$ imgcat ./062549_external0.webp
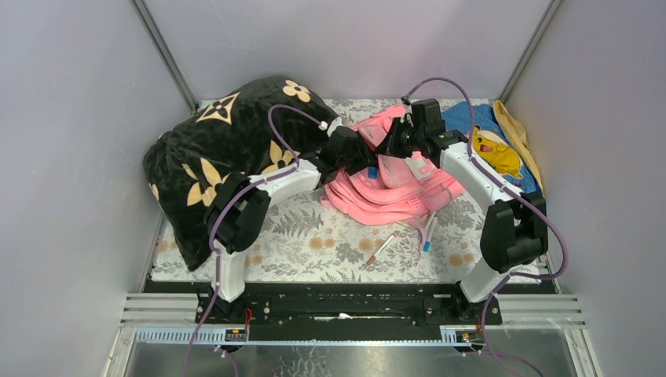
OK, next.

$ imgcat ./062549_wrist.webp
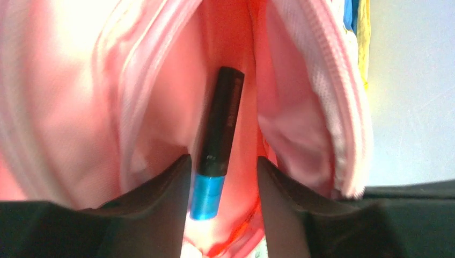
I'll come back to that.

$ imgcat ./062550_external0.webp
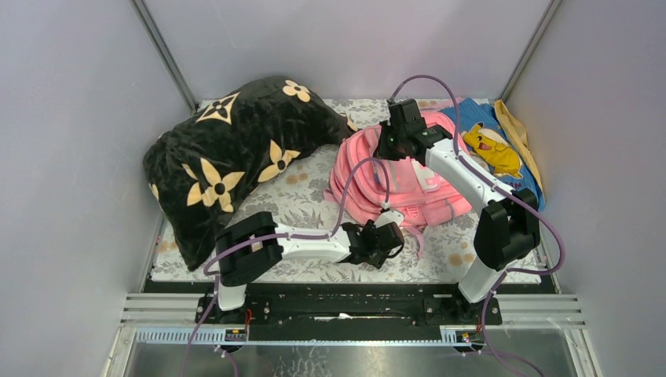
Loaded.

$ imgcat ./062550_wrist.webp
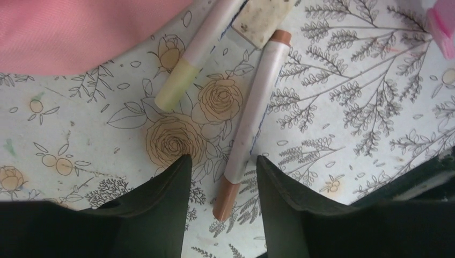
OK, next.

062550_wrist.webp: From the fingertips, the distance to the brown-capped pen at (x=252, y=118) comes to 3 centimetres.
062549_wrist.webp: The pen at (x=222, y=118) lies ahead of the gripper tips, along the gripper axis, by 2 centimetres.
